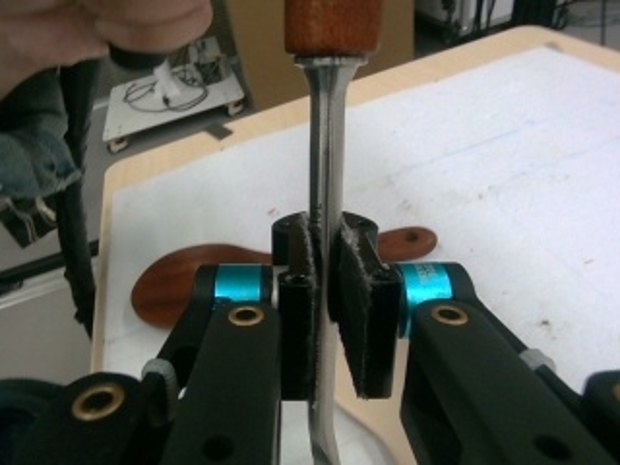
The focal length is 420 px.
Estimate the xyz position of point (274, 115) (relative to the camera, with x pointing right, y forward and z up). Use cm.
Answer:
(-4.5, 52.3, 14.6)

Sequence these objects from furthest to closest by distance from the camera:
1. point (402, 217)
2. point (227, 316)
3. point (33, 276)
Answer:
point (33, 276) > point (402, 217) > point (227, 316)

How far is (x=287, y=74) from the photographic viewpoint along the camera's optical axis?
5.868ft

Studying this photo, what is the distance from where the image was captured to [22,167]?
0.670ft

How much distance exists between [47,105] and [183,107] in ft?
5.970

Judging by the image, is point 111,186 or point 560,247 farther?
point 111,186

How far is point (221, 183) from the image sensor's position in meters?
0.406

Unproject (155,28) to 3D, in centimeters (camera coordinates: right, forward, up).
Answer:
(-5.7, 15.0, 7.5)

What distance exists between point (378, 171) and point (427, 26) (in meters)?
2.105

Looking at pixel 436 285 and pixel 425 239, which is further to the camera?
pixel 425 239

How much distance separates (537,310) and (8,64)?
29.9 cm

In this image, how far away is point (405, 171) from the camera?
14.54 inches

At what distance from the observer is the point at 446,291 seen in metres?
0.080

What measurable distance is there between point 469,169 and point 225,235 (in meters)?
0.208

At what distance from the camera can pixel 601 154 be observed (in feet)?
1.125

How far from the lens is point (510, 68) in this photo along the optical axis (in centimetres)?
47.3

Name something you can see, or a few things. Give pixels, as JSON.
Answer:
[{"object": "thin metal shank", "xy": [326, 146]}]

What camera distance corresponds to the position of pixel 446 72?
516 millimetres
